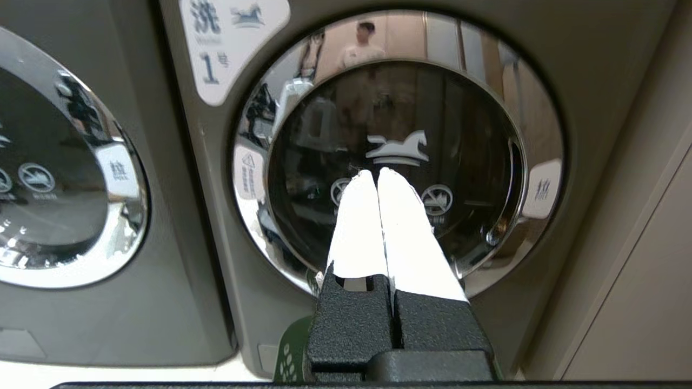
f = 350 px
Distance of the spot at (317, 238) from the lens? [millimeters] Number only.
641
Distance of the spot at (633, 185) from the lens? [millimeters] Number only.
588
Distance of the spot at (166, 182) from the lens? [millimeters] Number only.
639
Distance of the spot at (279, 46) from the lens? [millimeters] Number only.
477
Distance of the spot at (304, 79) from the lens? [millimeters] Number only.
499
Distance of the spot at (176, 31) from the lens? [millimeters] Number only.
492
